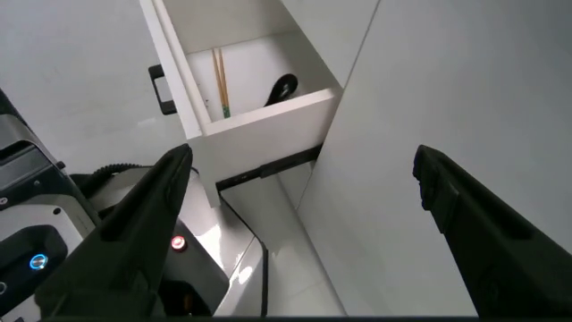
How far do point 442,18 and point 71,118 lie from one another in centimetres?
103.6

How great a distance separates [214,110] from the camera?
1.825 feet

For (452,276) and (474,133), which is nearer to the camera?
(474,133)

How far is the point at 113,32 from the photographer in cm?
102.2

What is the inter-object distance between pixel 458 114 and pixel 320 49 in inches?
8.17

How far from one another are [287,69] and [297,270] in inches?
18.50

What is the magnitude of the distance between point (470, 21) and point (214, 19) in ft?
1.66

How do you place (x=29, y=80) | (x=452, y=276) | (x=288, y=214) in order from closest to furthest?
(x=452, y=276) → (x=288, y=214) → (x=29, y=80)

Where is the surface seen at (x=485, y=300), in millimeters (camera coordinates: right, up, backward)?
(56, -39, -80)

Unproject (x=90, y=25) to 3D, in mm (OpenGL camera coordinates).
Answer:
(-692, 490, -1040)

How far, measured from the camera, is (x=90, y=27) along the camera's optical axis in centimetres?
103.6

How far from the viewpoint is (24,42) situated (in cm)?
103.0

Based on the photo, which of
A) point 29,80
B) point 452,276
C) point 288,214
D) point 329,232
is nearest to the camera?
point 452,276

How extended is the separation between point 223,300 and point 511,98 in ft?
1.75

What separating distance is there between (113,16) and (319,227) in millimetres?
1058

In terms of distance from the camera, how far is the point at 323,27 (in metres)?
0.35

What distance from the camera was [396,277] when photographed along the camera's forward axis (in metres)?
0.38

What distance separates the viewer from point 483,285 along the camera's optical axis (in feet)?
0.27

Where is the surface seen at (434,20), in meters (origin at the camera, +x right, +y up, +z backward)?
(0.108, 0.101, -0.205)

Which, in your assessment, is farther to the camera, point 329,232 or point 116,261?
point 329,232

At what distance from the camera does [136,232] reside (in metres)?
0.08

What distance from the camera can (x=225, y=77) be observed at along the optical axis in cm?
58.9

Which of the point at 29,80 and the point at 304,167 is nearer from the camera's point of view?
the point at 304,167
